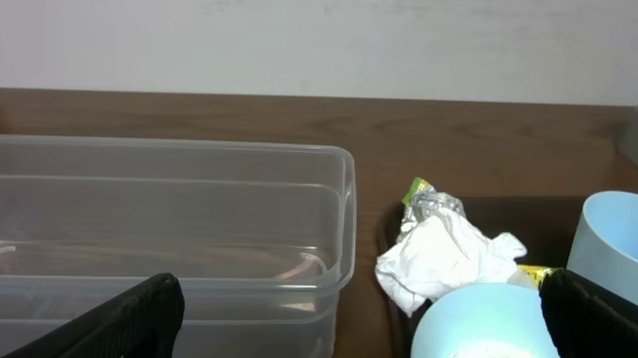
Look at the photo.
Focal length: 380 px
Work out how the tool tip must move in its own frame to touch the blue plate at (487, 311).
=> 7.9 cm to the right; 12.3 cm down; 10.4 cm forward
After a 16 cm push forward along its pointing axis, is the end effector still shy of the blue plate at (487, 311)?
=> Nope
